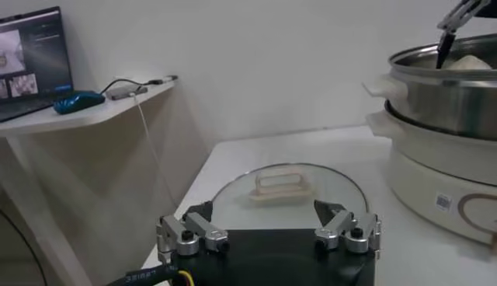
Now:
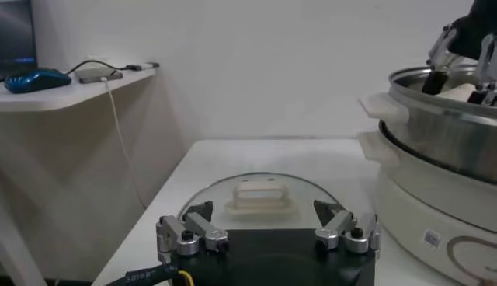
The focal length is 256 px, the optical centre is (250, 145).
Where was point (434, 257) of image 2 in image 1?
[448, 219]
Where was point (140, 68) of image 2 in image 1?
[161, 82]
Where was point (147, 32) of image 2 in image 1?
[164, 48]
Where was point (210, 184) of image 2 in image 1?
[235, 178]
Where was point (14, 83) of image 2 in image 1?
[61, 106]
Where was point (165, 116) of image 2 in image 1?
[187, 123]
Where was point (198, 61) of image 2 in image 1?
[212, 69]
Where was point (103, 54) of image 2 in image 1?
[128, 73]
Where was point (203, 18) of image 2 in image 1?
[213, 28]
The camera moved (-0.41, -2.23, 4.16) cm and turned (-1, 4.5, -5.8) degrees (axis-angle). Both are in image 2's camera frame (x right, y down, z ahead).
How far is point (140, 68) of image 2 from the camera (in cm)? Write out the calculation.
Match in image 1: (161, 82)
Lens distortion: small
Without the rotation = (161, 82) rotated by (1, -4.5, 5.8) degrees = (145, 65)
Shift in x = 145 - 140 = 5 px, too small to triangulate
Estimated depth: about 63.3 cm
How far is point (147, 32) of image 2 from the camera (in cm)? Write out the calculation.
Match in image 1: (164, 48)
Lens distortion: small
Without the rotation = (164, 48) rotated by (1, -4.5, 5.8) degrees = (151, 30)
Shift in x = 151 - 147 = 4 px, too small to triangulate
Estimated depth: about 66.0 cm
